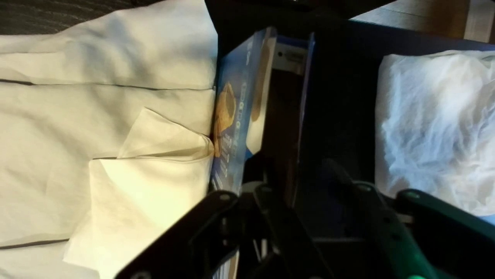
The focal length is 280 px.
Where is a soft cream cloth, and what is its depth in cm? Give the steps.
Position in the image: (148, 183)
Edges: (65, 259), (194, 132)
Apparent span = √((194 − 65)² + (259 − 132)²) = 181 px
True span ≈ 17.0 cm
Depth = focal length × true span / apparent span = 280 × 17.0 / 181 = 26.3 cm
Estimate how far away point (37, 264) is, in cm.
26.6
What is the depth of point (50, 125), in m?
0.251
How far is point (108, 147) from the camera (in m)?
0.268
